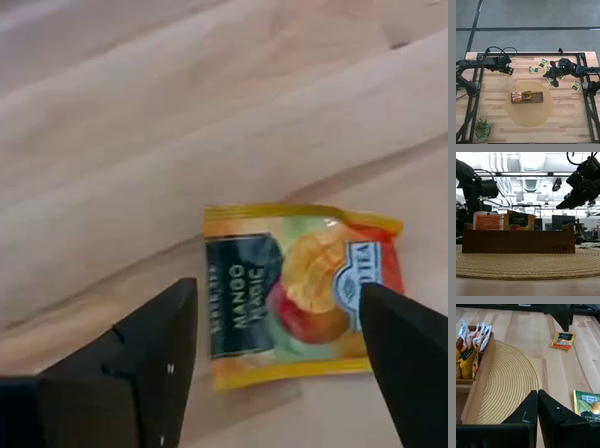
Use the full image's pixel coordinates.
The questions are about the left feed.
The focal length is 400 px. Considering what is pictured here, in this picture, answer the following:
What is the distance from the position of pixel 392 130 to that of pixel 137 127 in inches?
3.94

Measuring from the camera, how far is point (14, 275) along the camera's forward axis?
6.30 inches

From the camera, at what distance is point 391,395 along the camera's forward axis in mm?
87

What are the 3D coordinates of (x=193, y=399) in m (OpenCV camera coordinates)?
(-0.011, 0.067, 0.152)

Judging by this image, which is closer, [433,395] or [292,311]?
[433,395]

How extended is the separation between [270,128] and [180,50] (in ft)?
0.16

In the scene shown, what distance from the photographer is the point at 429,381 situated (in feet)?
0.23

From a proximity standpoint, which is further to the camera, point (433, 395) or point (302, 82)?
point (302, 82)

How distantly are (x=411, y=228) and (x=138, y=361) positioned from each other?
12.4cm

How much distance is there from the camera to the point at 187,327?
91 mm

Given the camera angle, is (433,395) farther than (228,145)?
No

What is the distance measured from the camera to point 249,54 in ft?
0.52

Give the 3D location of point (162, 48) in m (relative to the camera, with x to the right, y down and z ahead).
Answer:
(-0.024, -0.070, 0.162)

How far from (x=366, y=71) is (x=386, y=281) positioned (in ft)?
0.27

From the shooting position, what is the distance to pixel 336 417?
0.487ft

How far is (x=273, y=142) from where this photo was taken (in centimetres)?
15.7

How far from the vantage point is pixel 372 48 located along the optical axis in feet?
0.51
